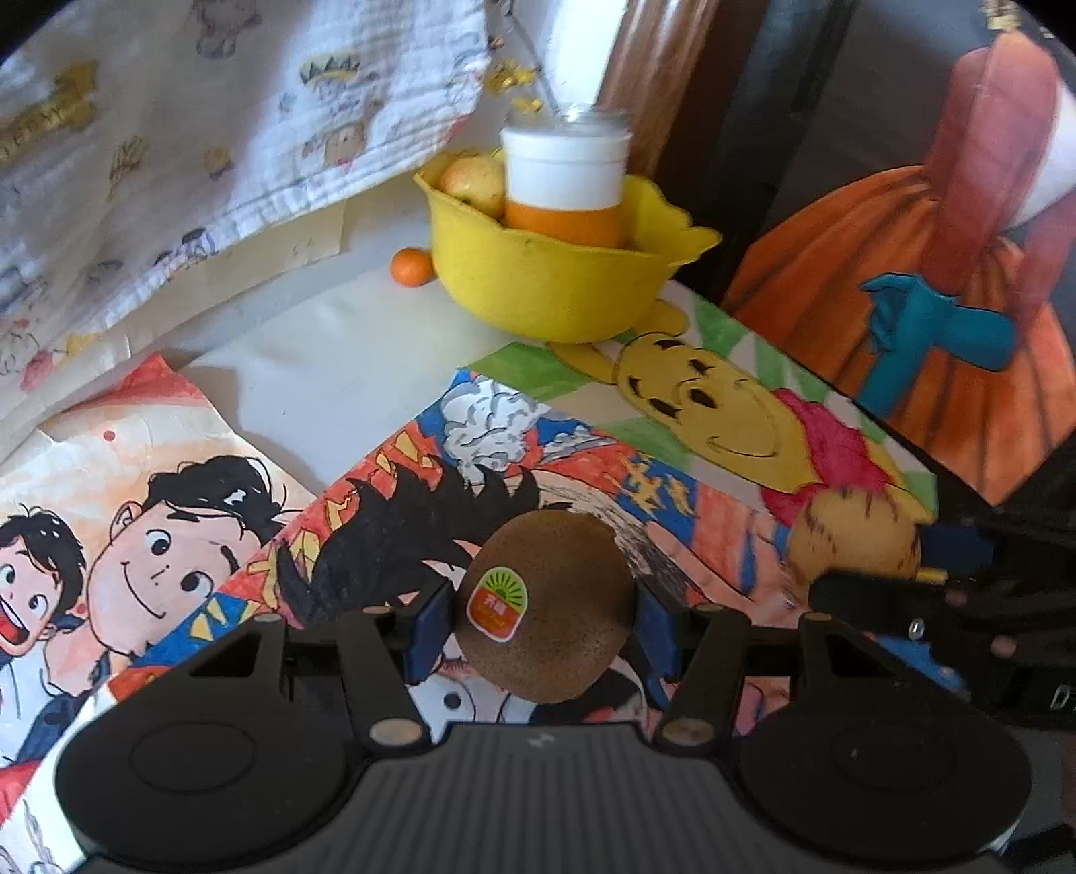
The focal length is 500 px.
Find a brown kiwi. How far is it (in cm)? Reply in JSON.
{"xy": [569, 563], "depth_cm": 13.7}
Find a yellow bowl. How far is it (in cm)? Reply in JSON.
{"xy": [539, 286], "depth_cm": 29.2}
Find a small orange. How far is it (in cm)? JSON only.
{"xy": [412, 265], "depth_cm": 35.3}
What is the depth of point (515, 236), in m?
0.26
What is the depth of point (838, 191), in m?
0.48
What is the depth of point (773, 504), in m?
0.29
